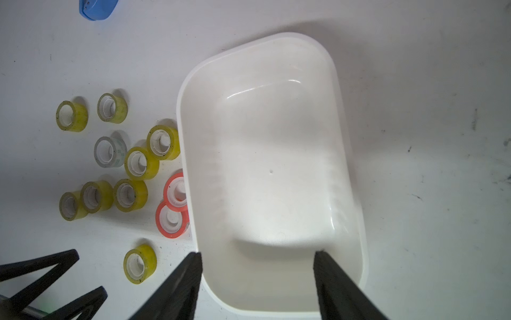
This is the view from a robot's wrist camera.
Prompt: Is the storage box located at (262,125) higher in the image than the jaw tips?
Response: yes

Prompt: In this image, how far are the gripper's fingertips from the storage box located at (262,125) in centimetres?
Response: 16.9 centimeters

